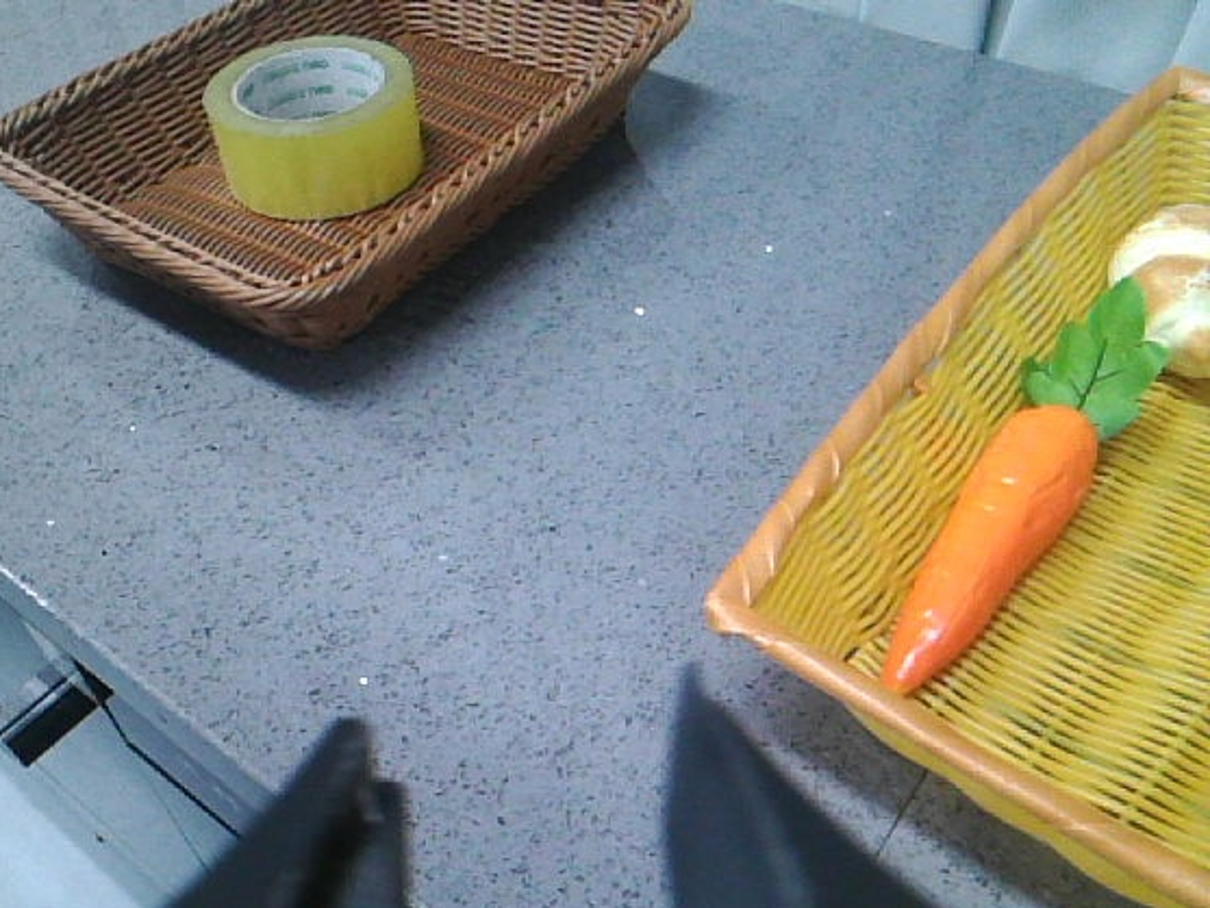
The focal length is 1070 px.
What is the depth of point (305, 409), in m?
0.493
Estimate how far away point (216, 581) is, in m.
0.428
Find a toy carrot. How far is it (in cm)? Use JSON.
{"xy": [1028, 483], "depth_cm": 38.7}
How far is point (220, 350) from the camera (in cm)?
52.5
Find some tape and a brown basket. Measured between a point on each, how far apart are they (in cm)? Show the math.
Tape: at (313, 124), depth: about 53.5 cm
Brown basket: at (522, 81), depth: about 66.8 cm
Offset in the image plane: about 12.8 cm
Depth offset = 66.8 - 53.5 = 13.3 cm
Total distance = sqrt(offset in the image plane^2 + depth offset^2) = sqrt(12.8^2 + 13.3^2) = 18.5 cm
